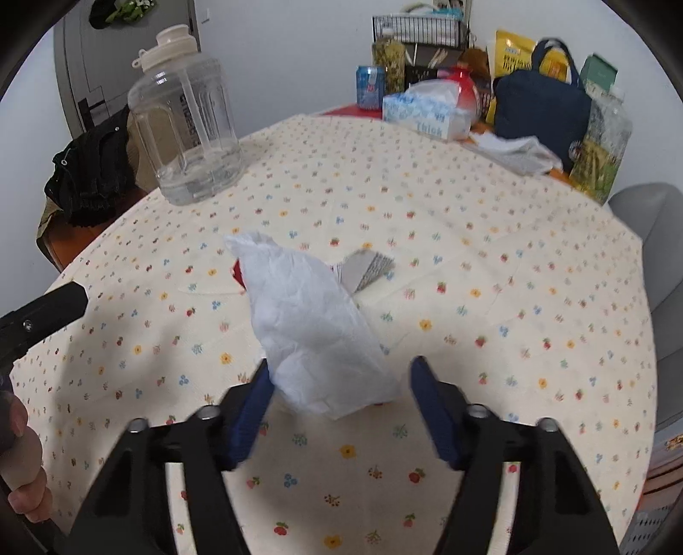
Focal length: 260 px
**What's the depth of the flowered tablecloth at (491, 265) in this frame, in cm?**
18.2 centimetres

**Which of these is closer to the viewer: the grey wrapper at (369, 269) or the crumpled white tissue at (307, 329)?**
the crumpled white tissue

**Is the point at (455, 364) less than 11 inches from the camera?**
yes

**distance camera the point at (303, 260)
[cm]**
11.4 centimetres

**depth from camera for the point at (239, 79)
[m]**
0.966 metres

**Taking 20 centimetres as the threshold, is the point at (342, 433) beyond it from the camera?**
no

